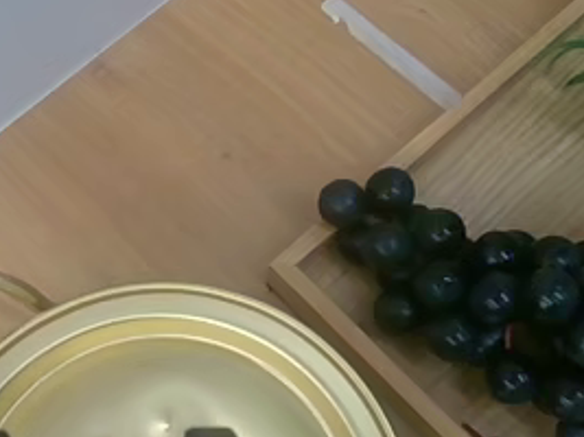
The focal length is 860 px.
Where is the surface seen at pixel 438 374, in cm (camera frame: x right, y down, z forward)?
(6.1, 6.6, 36.5)

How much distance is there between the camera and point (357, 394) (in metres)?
0.29

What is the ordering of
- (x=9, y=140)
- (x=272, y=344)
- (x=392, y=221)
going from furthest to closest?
(x=9, y=140)
(x=392, y=221)
(x=272, y=344)

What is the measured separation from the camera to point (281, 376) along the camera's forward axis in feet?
0.99

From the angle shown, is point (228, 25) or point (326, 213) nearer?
point (326, 213)

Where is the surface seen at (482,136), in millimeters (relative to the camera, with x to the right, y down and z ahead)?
(88, -38, 412)

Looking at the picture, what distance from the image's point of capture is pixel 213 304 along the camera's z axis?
0.31 metres

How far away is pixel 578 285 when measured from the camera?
327mm

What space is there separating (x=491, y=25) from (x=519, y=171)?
88 millimetres

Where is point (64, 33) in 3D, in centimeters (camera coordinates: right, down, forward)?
(-10.9, -8.9, 40.4)

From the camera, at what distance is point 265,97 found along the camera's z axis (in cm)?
42.8

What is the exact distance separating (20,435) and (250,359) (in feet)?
0.28

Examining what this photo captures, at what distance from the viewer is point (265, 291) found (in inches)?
15.23

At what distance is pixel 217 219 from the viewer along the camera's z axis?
0.40 m

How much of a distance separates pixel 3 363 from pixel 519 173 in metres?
0.24

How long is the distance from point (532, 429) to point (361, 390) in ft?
0.34

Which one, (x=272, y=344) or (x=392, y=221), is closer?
(x=272, y=344)

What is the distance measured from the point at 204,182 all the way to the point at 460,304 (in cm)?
13.7

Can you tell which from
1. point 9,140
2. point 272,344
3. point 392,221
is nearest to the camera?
point 272,344

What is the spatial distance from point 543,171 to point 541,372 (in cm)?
10.8

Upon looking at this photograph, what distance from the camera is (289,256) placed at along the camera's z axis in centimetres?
36.8

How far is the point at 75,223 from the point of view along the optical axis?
0.40 meters
